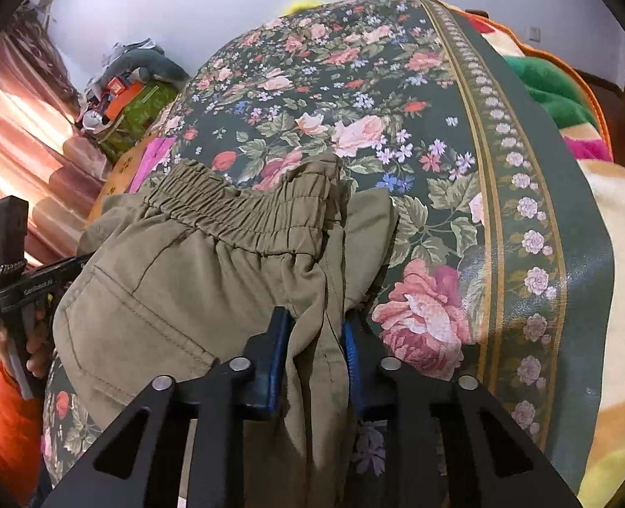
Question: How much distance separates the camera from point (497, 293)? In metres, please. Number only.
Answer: 0.086

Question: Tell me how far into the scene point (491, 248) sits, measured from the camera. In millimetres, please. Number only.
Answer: 95

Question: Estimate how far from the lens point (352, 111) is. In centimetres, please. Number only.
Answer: 22.5

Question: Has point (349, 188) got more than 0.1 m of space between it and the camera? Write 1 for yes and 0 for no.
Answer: 1

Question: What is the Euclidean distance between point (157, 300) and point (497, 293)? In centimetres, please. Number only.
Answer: 16.7

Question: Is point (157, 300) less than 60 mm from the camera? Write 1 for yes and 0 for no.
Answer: 0

